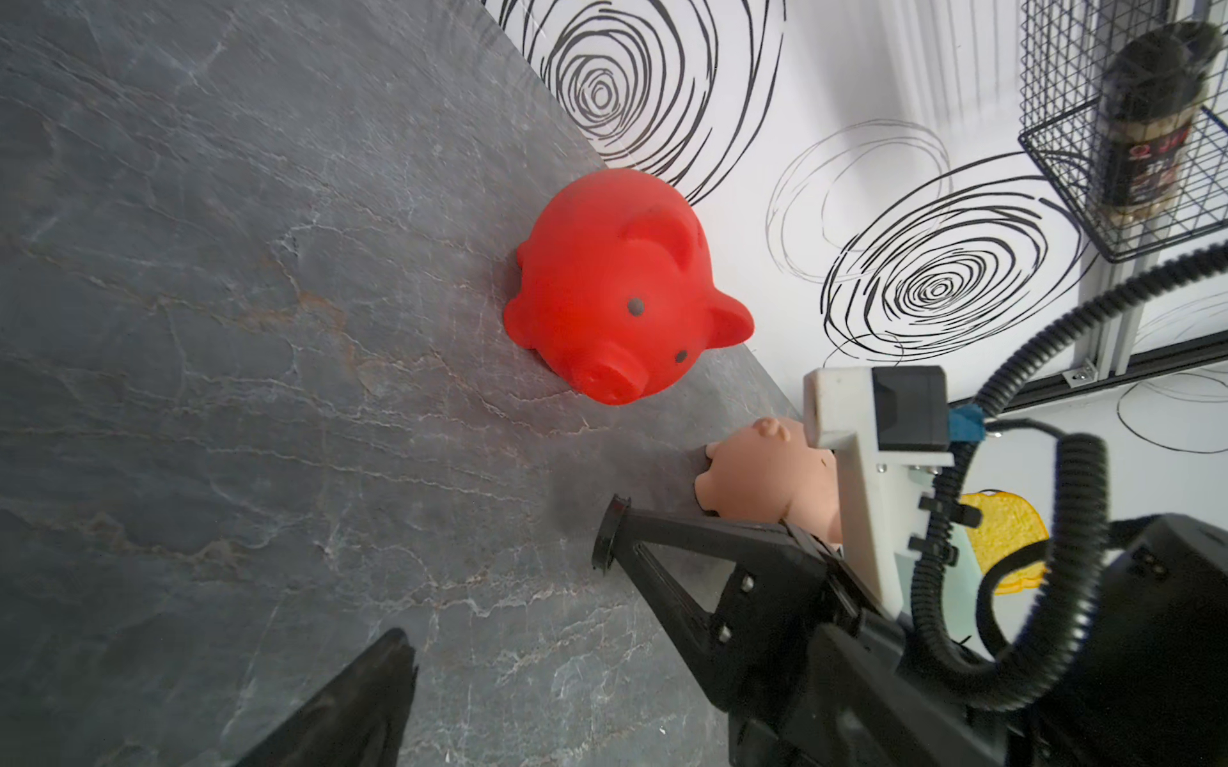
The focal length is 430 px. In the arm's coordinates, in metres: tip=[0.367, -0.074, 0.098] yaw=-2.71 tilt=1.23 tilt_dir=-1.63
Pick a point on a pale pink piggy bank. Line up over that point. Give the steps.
Pale pink piggy bank: pixel (769, 480)
Going straight down, the gripper lands at: (390, 636)
Offset right in the picture ≈ 0.228 m
Offset up in the picture ≈ 0.094 m
Picture right, in the arm's axes = (cos(yaw), sin(yaw)) = (cos(-2.71), sin(-2.71)) = (-0.908, -0.418)
Picture up, in the arm's axes = (-sin(yaw), cos(yaw)) = (0.418, -0.908)
Move = offset right × picture right + offset up × picture up = 0.228 × (-0.908, -0.418) + 0.094 × (0.418, -0.908) = (-0.168, -0.181) m
Goal = tip + move = (0.367, -0.074) + (-0.168, -0.181) = (0.199, -0.255) m
Length of the move = √((-0.168)² + (-0.181)²) = 0.247 m
Lined up already (within 0.02 m)? 0.247 ≥ 0.02, so no
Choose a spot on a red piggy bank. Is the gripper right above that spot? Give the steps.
Red piggy bank: pixel (620, 310)
Going straight down, the gripper lands at: (390, 636)
Offset right in the picture ≈ 0.035 m
Offset up in the picture ≈ 0.116 m
Picture right, in the arm's axes = (cos(yaw), sin(yaw)) = (cos(-2.71), sin(-2.71)) = (-0.908, -0.418)
Picture up, in the arm's axes = (-sin(yaw), cos(yaw)) = (0.418, -0.908)
Move = offset right × picture right + offset up × picture up = 0.035 × (-0.908, -0.418) + 0.116 × (0.418, -0.908) = (0.017, -0.120) m
Goal = tip + move = (0.367, -0.074) + (0.017, -0.120) = (0.384, -0.194) m
Length of the move = √(0.017² + (-0.120)²) = 0.121 m
Lined up (within 0.02 m)? 0.121 ≥ 0.02, so no
